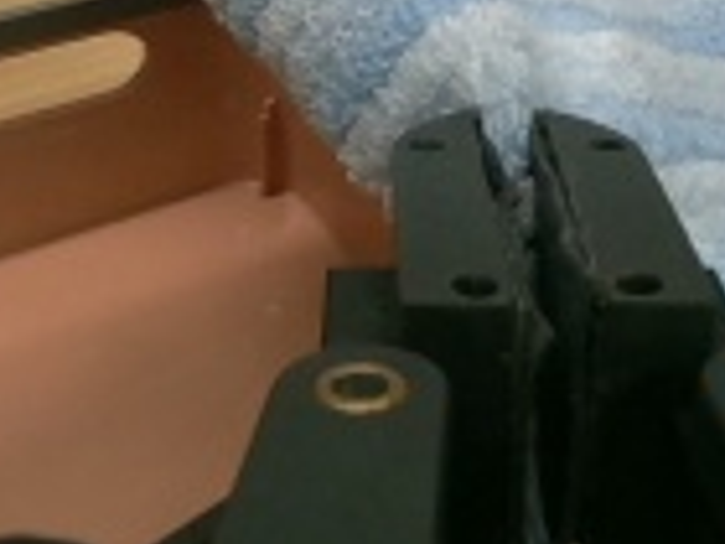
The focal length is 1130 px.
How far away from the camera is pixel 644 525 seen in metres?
0.08

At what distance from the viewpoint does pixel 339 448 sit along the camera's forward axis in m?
0.07

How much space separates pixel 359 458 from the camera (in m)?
0.07

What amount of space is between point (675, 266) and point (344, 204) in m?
0.30

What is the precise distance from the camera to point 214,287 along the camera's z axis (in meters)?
0.37

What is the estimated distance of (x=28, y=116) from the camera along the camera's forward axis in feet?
1.14

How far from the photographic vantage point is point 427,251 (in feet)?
0.28

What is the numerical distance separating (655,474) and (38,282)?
12.37 inches

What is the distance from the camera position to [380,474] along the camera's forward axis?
6.3 cm

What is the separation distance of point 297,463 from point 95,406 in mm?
285

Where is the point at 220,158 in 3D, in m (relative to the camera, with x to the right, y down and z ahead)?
(-0.049, -0.040, 0.390)

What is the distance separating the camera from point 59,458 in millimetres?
326

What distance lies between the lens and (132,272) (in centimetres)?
37.4

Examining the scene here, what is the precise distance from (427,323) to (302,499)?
2.0 centimetres

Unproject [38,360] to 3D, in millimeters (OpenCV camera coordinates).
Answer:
(-98, 26, 348)

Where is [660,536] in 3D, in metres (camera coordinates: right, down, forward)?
(0.022, 0.019, 0.083)
